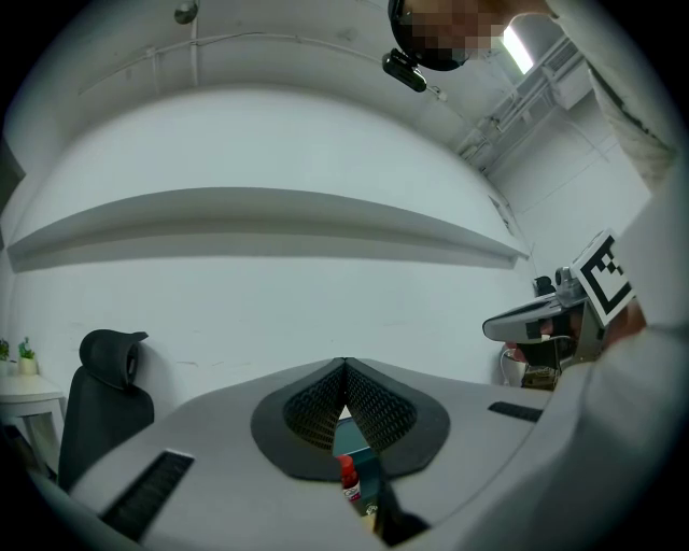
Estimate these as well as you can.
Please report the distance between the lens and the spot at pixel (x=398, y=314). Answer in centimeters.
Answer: 62.2 centimeters
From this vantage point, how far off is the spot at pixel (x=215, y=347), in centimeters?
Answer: 37.9 centimeters
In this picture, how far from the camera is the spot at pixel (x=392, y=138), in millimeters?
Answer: 928 millimeters
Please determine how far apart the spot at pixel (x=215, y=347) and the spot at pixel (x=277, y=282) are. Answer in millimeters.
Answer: 275 millimeters
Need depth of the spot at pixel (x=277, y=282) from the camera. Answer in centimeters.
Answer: 50.9 centimeters
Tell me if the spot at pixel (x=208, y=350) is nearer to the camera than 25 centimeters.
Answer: No
